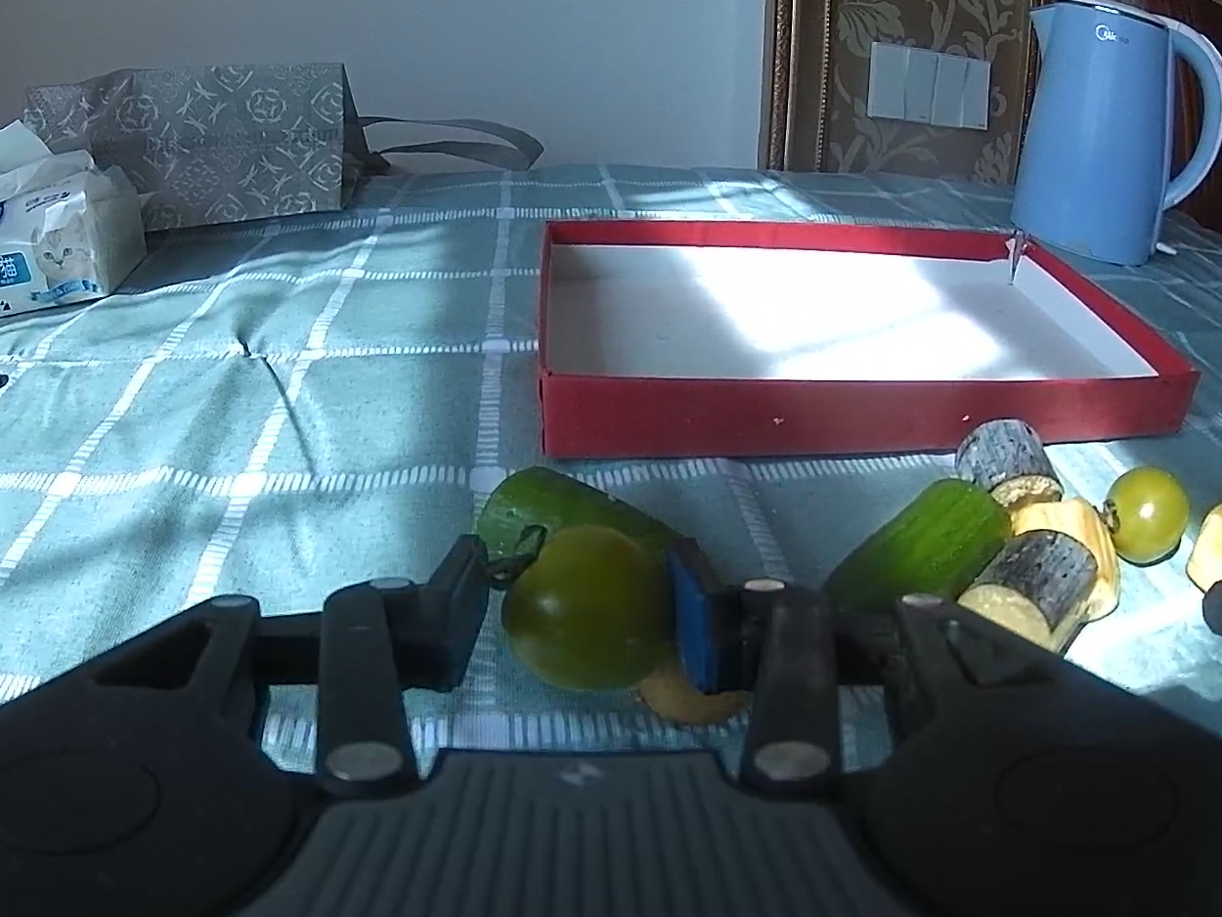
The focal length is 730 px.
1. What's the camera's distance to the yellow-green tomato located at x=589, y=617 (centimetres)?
The distance between the lens and the yellow-green tomato located at x=589, y=617 is 13.0 cm.
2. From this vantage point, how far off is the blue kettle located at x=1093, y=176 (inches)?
The camera is separated from the blue kettle located at x=1093, y=176 by 19.9 in.
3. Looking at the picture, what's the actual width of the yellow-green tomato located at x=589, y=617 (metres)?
A gripper closing on the yellow-green tomato located at x=589, y=617 needs an opening of about 0.031 m.
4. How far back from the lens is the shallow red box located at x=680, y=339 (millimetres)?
The shallow red box located at x=680, y=339 appears at a camera distance of 347 mm.
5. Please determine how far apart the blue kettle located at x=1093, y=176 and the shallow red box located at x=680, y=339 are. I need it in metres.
The distance of the blue kettle located at x=1093, y=176 from the shallow red box located at x=680, y=339 is about 0.456 m.
